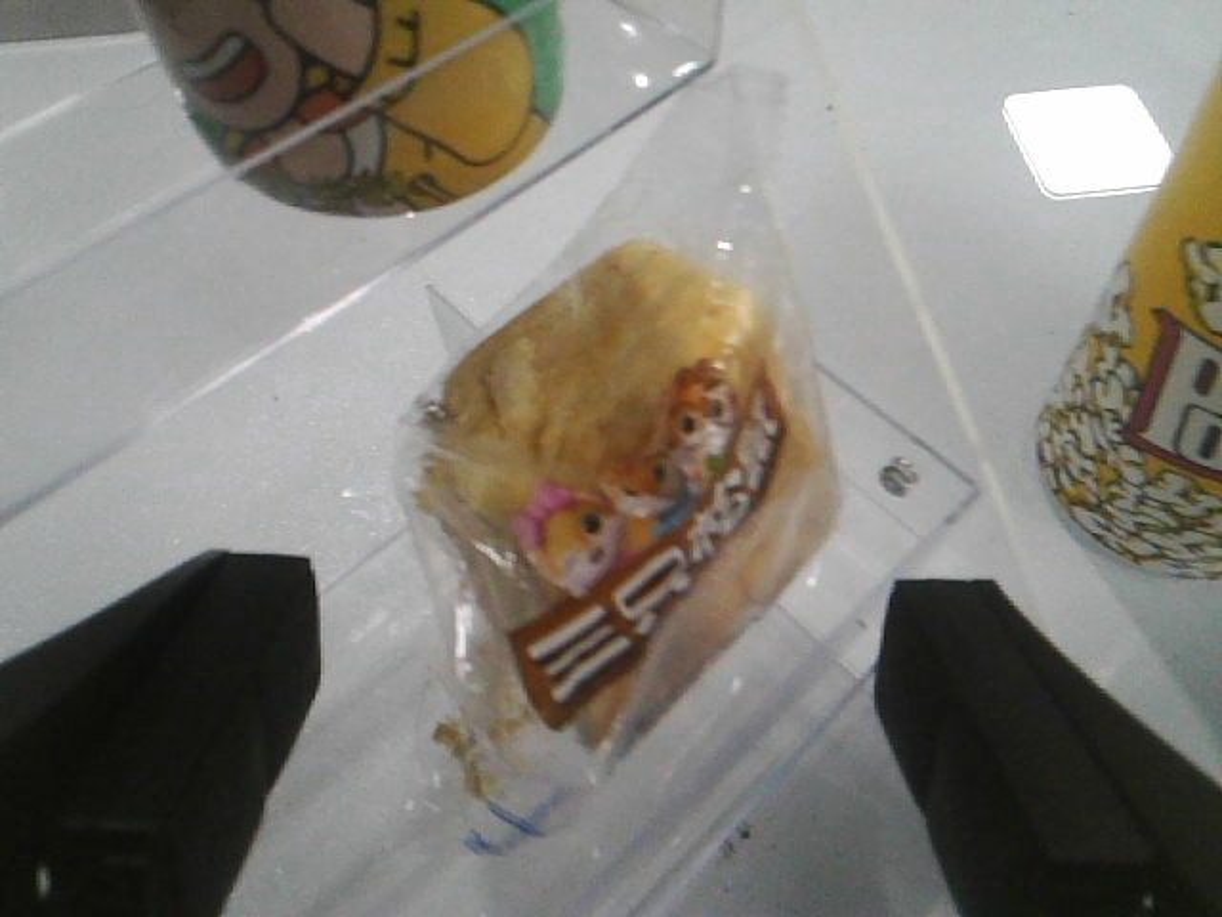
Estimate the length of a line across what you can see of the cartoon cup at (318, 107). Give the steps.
Actual span ≈ 5.5 cm
Edge pixels: (188, 107), (556, 107)
Span in the image = 556 - 188 = 368 px
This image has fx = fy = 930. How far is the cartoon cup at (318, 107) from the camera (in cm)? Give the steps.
Distance = focal length * actual span / span in the image = 930 * 5.5 / 368 = 13.9 cm
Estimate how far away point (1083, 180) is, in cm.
42.4
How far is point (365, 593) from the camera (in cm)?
31.8
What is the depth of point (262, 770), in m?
0.09
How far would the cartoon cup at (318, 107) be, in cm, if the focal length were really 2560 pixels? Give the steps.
Distance = focal length * actual span / span in the image = 2560 * 5.5 / 368 = 38.3 cm
